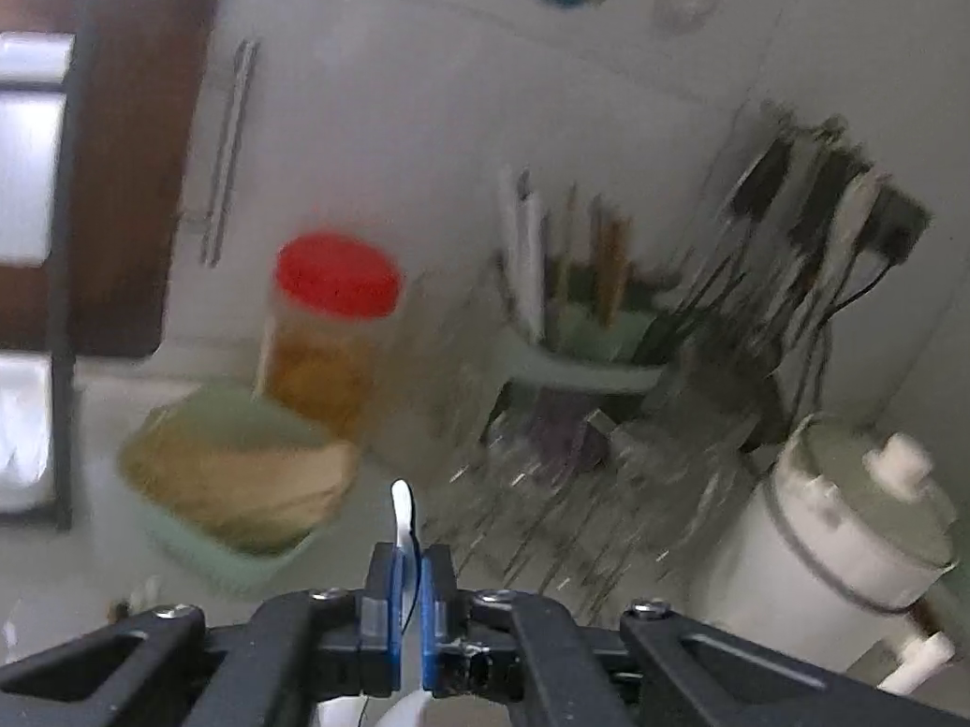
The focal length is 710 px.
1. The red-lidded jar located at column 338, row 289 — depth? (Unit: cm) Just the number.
47.7
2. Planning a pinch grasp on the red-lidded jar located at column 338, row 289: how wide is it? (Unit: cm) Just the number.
9.0
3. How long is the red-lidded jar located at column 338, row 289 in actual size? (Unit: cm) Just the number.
14.1
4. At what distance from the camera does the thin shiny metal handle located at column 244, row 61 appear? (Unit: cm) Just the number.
41.5
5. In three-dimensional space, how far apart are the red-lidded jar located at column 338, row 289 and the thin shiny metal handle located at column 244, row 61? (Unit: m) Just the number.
0.170
